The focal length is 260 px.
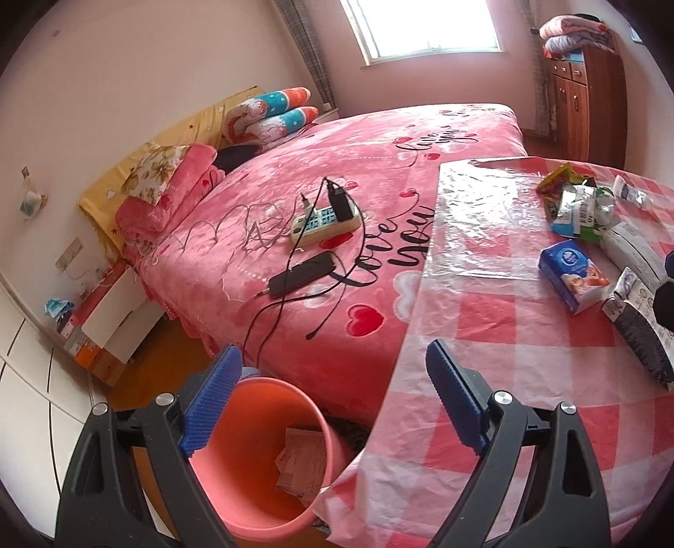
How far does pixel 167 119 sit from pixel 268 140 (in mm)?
884

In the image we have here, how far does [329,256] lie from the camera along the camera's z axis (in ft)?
1.703

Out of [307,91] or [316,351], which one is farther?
[307,91]

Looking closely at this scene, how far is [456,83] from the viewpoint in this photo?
1.736 metres

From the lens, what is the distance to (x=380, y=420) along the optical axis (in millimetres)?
176

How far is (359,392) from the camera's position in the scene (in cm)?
32.7

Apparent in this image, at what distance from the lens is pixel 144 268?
106.2 cm

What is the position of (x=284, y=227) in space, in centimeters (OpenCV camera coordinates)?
(-13.4, -13.0, 68.8)

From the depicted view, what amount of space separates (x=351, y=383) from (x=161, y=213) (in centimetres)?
128.3

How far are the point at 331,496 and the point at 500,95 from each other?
2.792 metres

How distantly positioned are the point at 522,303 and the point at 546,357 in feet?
0.199

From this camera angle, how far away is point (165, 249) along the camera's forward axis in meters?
0.993

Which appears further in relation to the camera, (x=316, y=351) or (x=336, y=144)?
(x=336, y=144)

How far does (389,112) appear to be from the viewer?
1454 millimetres

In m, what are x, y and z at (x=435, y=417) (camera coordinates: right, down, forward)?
(0.077, 0.106, 0.161)

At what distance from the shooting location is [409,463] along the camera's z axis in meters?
0.143

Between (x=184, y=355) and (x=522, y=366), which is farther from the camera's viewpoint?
(x=184, y=355)

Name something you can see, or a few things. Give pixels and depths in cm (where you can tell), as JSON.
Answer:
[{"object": "tissue pack", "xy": [571, 274]}, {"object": "orange bin", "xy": [252, 464], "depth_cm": 35.2}, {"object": "checked table", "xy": [505, 380], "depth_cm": 15.8}, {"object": "wooden cabinet", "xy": [589, 101]}, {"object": "power strip", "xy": [324, 224], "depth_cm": 58.1}, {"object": "nightstand", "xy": [113, 312], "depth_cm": 107.1}]
